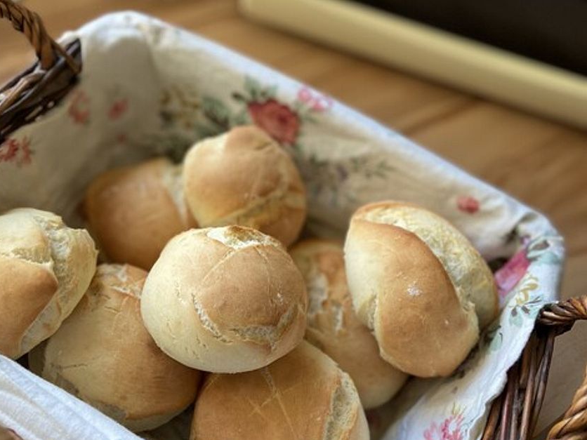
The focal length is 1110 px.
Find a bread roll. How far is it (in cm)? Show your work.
Position in the image: (418, 286)
Endpoints: (373, 203), (458, 363)
Apparent size = √((458 - 373)² + (363 - 203)²) = 181 px
Real size ≈ 9.0 cm
Distance from the camera = focal length × real size / apparent size = 1110 × 9.0 / 181 = 55.2 cm
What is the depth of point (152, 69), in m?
0.682
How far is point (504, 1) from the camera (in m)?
0.730
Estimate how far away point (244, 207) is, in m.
0.595
